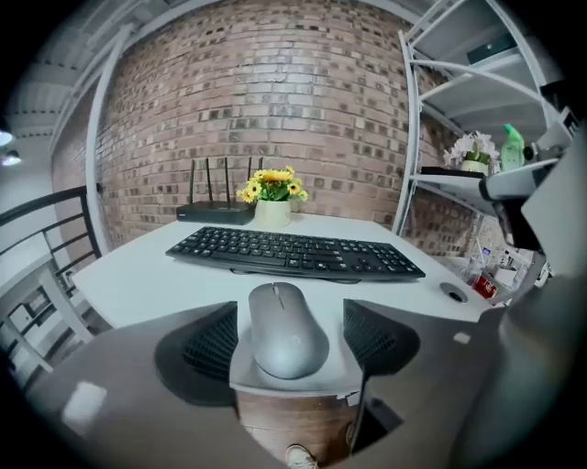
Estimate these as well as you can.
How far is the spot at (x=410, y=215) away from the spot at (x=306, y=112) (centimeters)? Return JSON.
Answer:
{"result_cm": 73.4}
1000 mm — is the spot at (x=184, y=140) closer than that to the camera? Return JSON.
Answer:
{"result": true}
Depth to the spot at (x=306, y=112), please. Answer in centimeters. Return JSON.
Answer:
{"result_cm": 48.0}
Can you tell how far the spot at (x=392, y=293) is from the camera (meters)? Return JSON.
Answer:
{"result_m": 0.173}
